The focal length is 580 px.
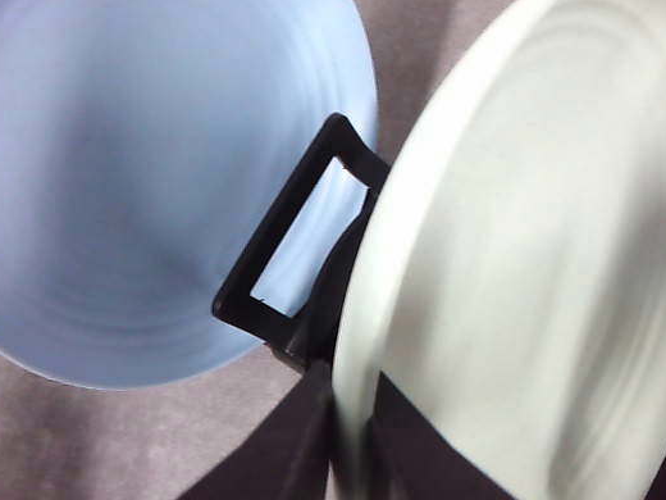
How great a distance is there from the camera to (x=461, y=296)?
14.6 cm

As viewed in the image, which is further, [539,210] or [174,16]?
[174,16]

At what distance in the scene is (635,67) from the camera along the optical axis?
15.5cm

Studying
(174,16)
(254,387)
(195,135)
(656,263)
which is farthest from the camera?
(254,387)

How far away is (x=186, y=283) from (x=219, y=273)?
0.056ft

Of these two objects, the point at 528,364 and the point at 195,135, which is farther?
the point at 195,135

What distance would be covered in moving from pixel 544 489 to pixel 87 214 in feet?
0.647

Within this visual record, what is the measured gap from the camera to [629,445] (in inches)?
8.03

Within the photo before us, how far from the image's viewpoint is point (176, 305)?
0.904 feet

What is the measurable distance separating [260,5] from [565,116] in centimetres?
15.7

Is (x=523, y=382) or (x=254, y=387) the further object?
(x=254, y=387)

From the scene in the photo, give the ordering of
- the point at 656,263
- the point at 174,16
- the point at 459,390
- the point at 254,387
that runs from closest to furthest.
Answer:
the point at 459,390 → the point at 656,263 → the point at 174,16 → the point at 254,387

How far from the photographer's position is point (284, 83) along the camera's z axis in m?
0.278

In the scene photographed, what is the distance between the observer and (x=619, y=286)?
19.2 centimetres

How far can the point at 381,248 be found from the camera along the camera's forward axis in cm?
9.8

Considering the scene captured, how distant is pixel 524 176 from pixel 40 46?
170 millimetres

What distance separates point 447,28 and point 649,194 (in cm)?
20.0

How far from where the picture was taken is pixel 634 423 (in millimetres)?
205

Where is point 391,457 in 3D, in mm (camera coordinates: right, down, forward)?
(8, 30, 85)

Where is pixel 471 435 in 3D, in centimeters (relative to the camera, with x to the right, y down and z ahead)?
(3.8, 5.1, 16.0)

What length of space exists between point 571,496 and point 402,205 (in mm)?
147

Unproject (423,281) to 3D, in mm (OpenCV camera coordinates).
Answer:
(21, 7, 134)

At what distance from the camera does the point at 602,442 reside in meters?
0.201
